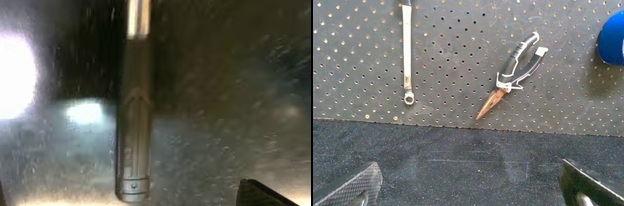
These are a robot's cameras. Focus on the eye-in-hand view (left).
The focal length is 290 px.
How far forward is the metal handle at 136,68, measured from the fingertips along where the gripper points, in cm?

8.0 cm

